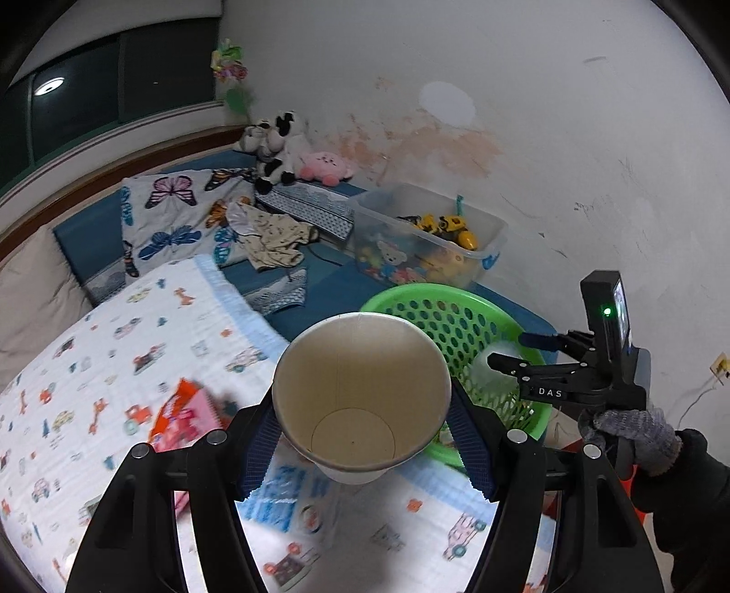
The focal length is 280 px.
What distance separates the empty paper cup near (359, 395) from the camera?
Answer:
It's 5.6 in away.
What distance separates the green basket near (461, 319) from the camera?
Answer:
It's 16.8 in away.
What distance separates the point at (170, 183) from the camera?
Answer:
It's 31.2 in away.
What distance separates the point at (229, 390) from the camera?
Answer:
It's 10.3 in away.
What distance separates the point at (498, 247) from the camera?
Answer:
It's 27.0 in away.
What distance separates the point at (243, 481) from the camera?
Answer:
It's 2.5 in away.
